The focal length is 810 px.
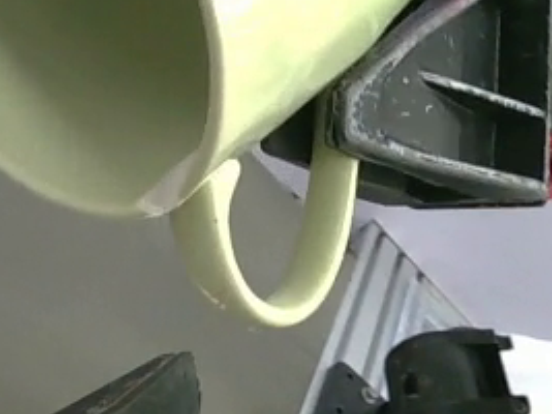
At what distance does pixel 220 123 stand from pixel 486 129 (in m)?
0.121

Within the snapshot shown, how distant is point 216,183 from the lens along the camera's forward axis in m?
0.159

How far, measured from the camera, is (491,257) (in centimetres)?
79.9

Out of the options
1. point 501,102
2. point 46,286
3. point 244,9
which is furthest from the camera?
point 46,286

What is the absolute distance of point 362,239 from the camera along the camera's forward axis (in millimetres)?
783

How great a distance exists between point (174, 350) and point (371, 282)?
0.870ft

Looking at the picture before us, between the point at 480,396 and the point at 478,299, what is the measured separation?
381 mm

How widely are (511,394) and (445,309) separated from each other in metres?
0.352

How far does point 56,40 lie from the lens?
17.8cm

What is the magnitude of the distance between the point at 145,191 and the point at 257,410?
1.360 feet

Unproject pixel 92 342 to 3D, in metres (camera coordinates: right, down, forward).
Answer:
(-0.104, 0.078, 0.481)

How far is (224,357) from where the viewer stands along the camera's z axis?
549 millimetres

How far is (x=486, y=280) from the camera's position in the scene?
0.813 metres

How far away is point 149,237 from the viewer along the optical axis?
56.9 centimetres

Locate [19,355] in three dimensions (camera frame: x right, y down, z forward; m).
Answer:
(-0.132, 0.078, 0.444)

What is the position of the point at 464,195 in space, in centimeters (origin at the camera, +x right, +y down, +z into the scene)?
(5.4, -0.3, 22.8)

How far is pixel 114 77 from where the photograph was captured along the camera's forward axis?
0.178 meters

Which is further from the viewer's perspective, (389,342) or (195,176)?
(389,342)

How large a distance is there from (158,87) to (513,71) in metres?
0.111

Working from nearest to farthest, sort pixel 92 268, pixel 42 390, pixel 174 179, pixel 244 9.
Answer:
pixel 244 9, pixel 174 179, pixel 42 390, pixel 92 268

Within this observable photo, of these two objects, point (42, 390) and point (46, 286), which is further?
point (46, 286)

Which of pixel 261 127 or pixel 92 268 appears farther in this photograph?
pixel 92 268

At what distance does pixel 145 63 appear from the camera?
180 millimetres
